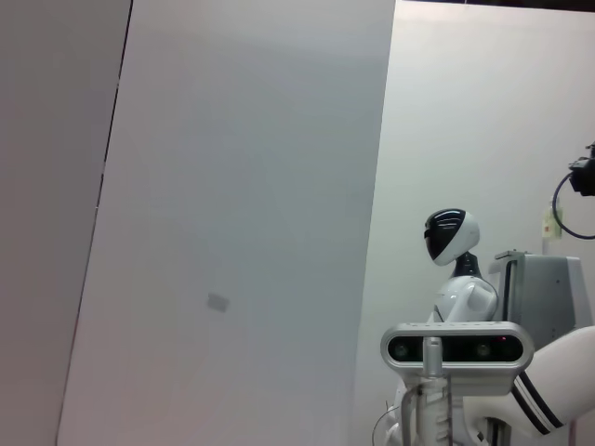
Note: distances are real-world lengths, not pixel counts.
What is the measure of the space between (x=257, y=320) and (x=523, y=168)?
217.7cm

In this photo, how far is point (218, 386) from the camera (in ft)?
2.60

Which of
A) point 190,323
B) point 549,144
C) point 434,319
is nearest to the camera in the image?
point 190,323

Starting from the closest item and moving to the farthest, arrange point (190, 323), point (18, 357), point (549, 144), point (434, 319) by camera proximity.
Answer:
1. point (18, 357)
2. point (190, 323)
3. point (434, 319)
4. point (549, 144)

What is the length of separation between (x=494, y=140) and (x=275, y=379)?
86.44 inches

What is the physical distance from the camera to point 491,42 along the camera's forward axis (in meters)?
2.75

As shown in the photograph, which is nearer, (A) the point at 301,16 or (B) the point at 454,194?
(A) the point at 301,16

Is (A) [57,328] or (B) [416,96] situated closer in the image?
(A) [57,328]

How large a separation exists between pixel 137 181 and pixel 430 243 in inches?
58.07

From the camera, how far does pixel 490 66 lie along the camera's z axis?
272.5 cm

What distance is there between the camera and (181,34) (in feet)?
2.80

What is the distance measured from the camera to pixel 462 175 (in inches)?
104.26

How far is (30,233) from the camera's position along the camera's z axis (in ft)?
2.25

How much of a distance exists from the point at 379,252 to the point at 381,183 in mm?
329

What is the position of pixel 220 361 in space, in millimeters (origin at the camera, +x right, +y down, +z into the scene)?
(-99, 192, 796)

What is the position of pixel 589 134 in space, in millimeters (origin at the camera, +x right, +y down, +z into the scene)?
(1368, -419, 2625)

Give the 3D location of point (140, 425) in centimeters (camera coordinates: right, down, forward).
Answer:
(-21.0, 27.9, 79.6)

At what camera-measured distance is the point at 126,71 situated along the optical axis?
856 millimetres

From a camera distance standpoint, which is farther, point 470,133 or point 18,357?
point 470,133

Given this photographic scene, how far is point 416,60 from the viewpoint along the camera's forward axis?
2.76 meters

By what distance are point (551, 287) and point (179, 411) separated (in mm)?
1556

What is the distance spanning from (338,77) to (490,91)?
2111mm

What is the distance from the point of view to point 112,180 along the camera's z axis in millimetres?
841
